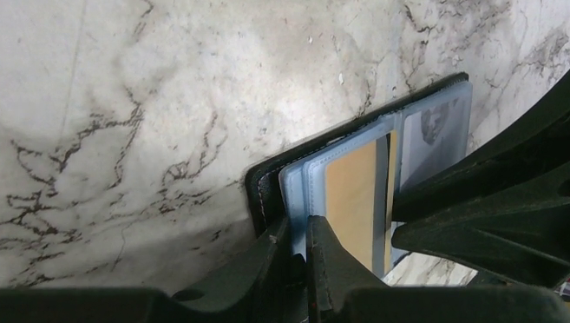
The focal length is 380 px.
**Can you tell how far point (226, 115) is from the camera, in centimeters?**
In camera coordinates, point (226, 115) has a depth of 12.6 centimeters.

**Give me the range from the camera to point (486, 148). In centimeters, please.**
Point (486, 148) is at a depth of 17.5 centimeters.

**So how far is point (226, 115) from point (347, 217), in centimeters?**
Going straight from point (226, 115) to point (347, 217) covers 7.9 centimeters.

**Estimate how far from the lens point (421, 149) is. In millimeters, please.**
The camera is separated from point (421, 149) by 198 millimeters.

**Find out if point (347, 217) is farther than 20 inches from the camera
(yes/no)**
No.

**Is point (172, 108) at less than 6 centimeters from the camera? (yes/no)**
No.

